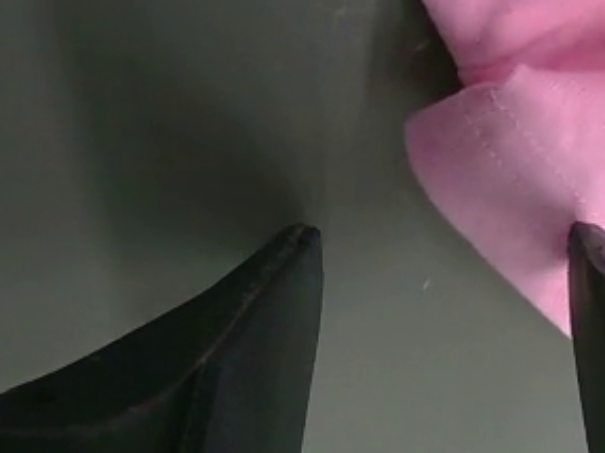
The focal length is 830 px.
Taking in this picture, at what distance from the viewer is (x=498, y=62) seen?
143 millimetres

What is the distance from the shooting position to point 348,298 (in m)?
0.17

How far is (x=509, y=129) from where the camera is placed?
0.14 m

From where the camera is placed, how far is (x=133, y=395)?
79 mm

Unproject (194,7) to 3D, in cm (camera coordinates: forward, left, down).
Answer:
(12.8, 1.6, -3.4)

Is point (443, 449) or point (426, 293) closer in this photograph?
point (426, 293)

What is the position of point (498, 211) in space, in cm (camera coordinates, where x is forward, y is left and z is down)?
(15.1, -3.6, -0.3)

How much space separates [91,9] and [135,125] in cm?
2.0

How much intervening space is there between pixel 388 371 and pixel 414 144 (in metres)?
0.06

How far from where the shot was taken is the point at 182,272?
150 millimetres

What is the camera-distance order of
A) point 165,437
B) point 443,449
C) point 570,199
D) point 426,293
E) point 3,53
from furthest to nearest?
point 443,449
point 426,293
point 570,199
point 3,53
point 165,437

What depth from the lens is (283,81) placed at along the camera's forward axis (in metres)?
0.14

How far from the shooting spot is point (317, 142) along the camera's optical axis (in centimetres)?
14.7

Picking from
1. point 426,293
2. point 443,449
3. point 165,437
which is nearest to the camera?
point 165,437

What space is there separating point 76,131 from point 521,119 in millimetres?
73

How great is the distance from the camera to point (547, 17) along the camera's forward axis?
0.14 m

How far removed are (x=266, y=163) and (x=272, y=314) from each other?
0.04 meters

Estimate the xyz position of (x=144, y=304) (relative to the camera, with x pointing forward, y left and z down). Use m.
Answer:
(0.151, 0.027, 0.013)

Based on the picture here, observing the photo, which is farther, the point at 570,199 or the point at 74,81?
the point at 570,199

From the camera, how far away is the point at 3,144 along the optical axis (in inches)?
5.07

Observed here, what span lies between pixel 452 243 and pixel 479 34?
48mm

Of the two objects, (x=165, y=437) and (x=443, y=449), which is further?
(x=443, y=449)

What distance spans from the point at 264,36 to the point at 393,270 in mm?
57
